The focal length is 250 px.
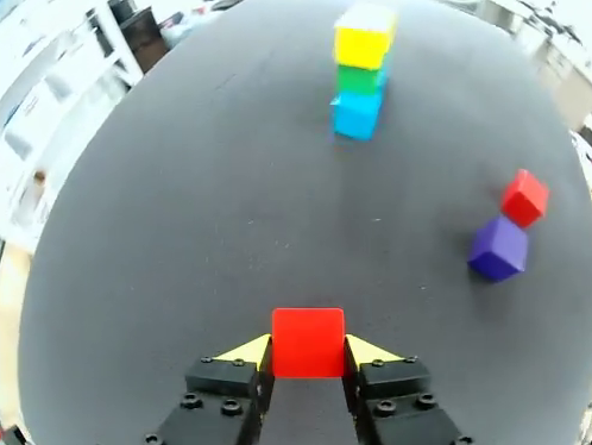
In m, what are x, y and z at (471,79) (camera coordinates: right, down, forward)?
(0.228, -0.199, 0.232)

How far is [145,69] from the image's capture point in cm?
122.6

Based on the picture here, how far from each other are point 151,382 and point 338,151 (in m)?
0.220

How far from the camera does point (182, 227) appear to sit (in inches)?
6.76

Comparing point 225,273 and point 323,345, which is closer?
point 323,345

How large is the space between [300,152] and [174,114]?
15.4 cm

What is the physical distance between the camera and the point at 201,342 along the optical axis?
0.138 metres

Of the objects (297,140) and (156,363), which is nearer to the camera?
(156,363)

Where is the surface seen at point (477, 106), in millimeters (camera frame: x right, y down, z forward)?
(202, -138, 207)

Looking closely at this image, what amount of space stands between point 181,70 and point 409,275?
0.361m

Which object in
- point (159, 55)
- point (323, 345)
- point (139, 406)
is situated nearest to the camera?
point (323, 345)

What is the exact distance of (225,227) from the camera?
0.168 m

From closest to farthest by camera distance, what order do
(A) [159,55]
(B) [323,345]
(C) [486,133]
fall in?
(B) [323,345], (C) [486,133], (A) [159,55]

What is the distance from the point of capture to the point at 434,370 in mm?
117

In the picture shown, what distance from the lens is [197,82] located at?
251mm

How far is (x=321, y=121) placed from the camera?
20.2 centimetres

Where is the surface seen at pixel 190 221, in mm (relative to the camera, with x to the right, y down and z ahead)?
(-77, -1, 173)

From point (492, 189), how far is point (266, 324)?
20.7 cm

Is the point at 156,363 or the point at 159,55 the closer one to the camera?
the point at 156,363

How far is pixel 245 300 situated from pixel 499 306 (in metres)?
0.178

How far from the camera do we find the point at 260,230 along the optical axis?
0.165 meters

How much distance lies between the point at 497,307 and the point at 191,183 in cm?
24.9

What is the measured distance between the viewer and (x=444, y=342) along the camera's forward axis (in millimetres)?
124
